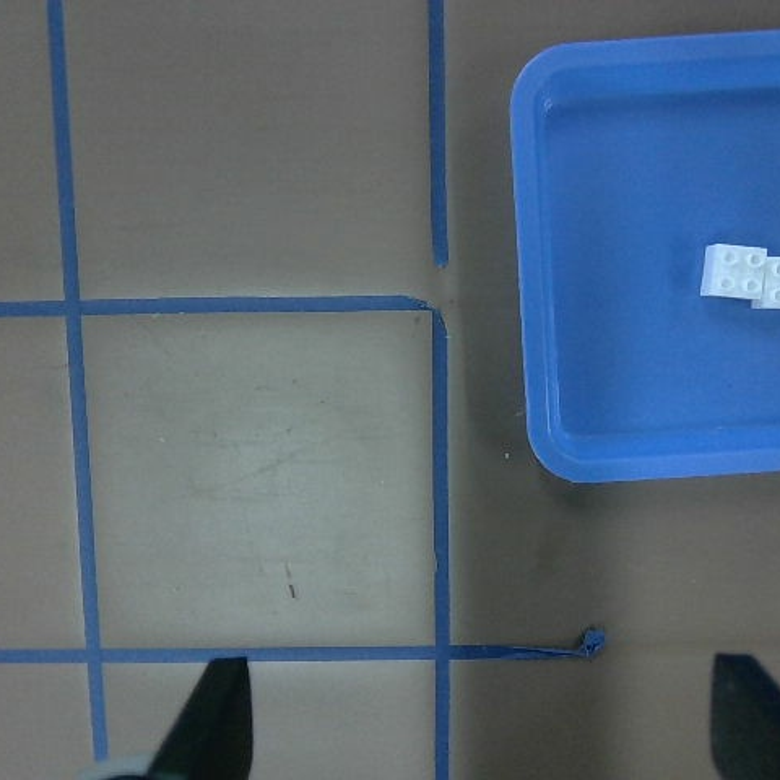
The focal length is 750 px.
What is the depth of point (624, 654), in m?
0.520
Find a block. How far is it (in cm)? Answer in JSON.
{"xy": [735, 268], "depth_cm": 47.2}
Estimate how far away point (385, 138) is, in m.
0.483
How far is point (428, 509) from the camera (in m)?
0.509
